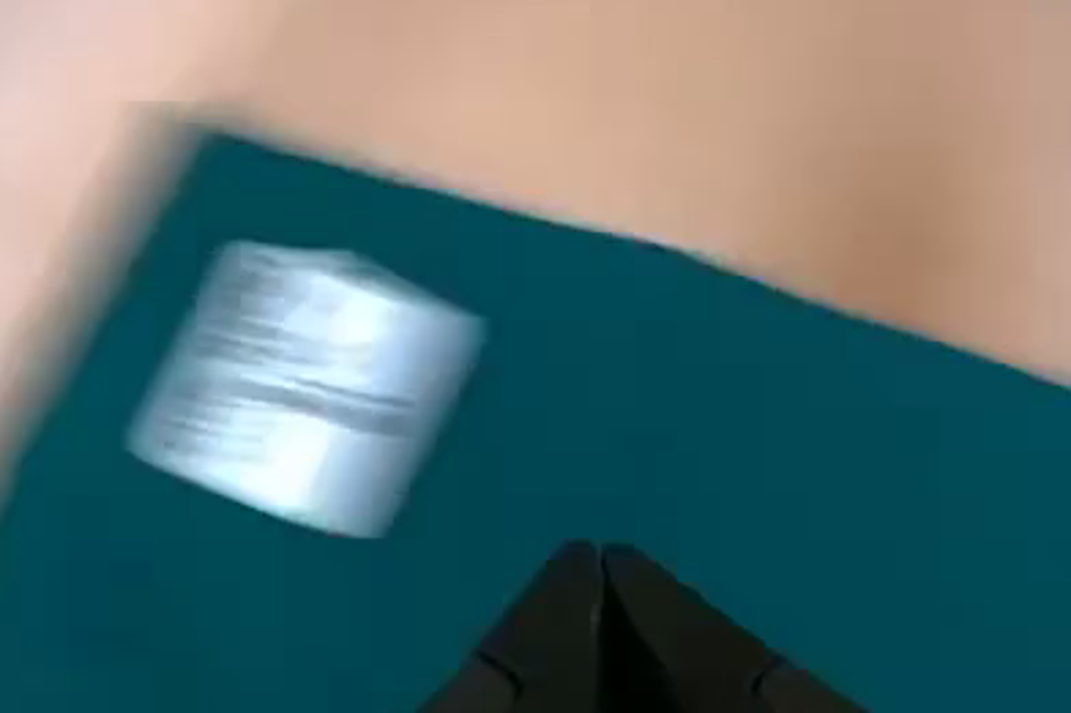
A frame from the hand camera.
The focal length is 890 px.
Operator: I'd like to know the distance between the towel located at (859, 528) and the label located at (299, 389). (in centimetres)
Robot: 11.6
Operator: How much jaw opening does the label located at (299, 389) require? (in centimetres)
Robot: 5.8
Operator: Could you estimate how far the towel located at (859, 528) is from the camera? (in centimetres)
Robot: 17.8
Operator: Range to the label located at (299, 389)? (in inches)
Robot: 7.0
